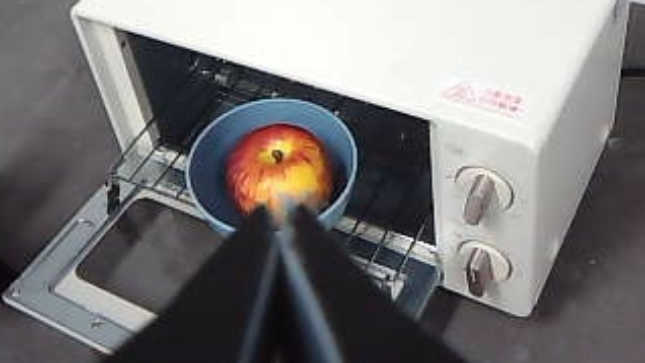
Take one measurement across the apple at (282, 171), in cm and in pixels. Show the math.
Actual size ≈ 7.3 cm
Endpoints: (228, 189), (326, 158)
Size in pixels = √((326 - 228)² + (189 - 158)²) = 103 px
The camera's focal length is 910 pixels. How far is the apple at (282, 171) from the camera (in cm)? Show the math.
Depth = focal length × actual size / size in pixels = 910 × 7.3 / 103 = 64.5 cm
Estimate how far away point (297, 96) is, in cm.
73.2
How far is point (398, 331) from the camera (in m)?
0.092
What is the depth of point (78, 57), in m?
0.963
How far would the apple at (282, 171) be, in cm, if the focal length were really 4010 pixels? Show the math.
Depth = focal length × actual size / size in pixels = 4010 × 7.3 / 103 = 284.2 cm
